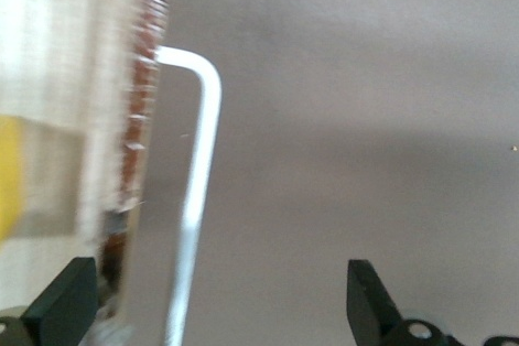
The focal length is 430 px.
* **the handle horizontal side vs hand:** left
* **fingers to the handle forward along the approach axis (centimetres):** 18.4
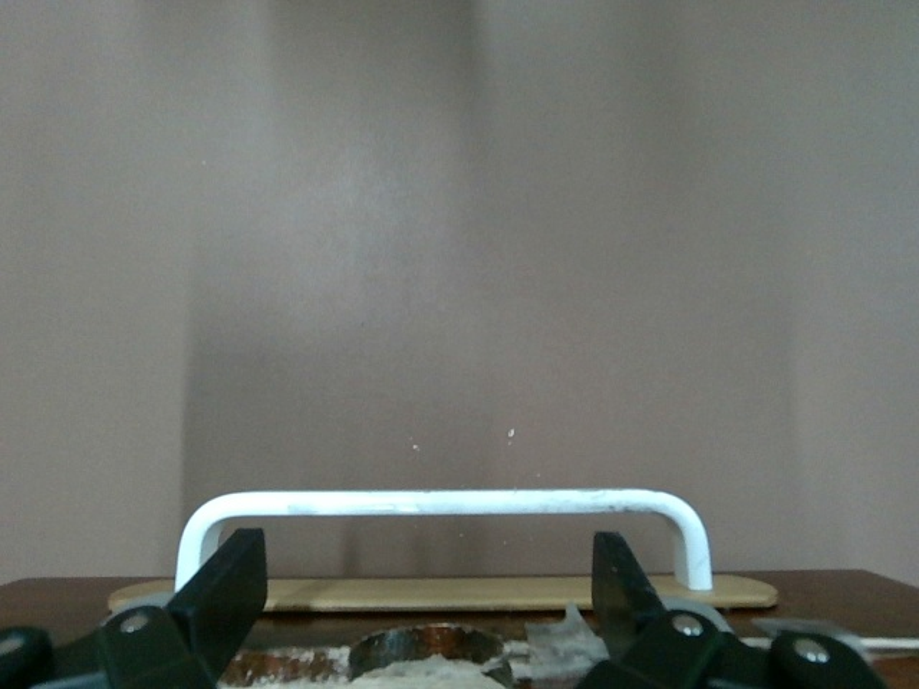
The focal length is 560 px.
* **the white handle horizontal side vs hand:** left
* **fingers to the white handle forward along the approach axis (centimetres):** 1.7
